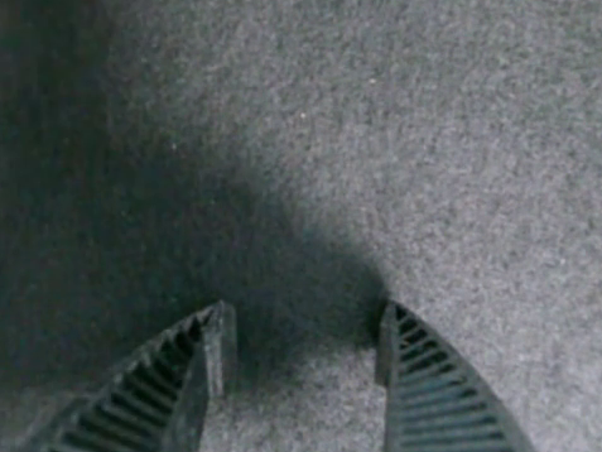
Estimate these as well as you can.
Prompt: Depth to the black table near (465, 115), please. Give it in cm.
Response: 13.8

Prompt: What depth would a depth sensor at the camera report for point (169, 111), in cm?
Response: 12.8

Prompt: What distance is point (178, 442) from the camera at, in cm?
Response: 9.4

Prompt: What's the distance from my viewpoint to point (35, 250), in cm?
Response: 12.3

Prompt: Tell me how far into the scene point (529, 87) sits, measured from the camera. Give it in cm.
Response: 14.0

